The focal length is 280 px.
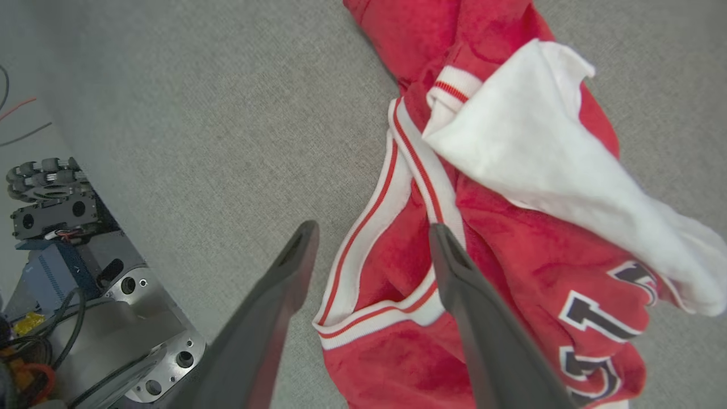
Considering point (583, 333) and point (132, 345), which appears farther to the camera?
point (132, 345)

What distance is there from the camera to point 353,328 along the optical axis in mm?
175

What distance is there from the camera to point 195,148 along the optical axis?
0.197m

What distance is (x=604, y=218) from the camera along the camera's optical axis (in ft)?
0.347

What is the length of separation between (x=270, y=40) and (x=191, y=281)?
18.2 cm

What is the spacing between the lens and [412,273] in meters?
0.154

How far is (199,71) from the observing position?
0.635ft

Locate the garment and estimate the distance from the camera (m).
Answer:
[512, 170], 0.113 m

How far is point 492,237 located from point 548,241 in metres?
0.024

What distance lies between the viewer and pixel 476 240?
152 mm

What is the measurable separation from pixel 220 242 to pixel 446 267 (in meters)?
0.169

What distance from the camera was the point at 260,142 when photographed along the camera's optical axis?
7.41 inches

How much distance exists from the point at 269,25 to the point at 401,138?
122mm

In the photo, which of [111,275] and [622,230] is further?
[111,275]

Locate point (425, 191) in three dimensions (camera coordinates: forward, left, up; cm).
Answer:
(16.2, -3.7, 0.7)

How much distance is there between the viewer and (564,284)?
113mm

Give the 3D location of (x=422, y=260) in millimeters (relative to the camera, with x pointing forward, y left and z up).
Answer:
(156, -34, -32)

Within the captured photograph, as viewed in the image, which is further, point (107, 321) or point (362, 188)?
point (107, 321)
